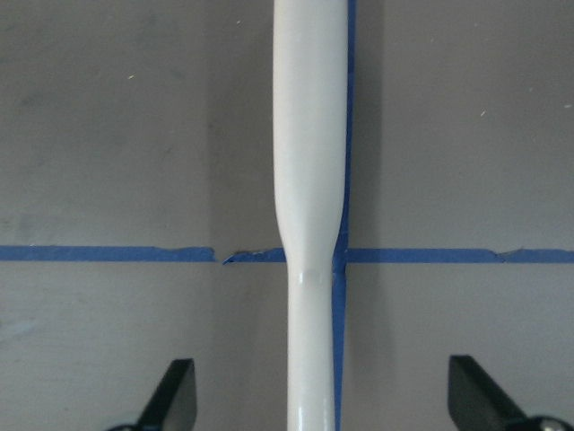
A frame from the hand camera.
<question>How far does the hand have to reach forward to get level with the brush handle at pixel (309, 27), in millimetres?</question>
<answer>about 68 millimetres</answer>
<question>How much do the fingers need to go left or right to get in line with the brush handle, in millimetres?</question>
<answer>left by 2 millimetres</answer>
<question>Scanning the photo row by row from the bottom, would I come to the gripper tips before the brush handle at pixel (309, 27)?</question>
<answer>yes</answer>
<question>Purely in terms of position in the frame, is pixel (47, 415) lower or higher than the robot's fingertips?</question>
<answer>lower</answer>
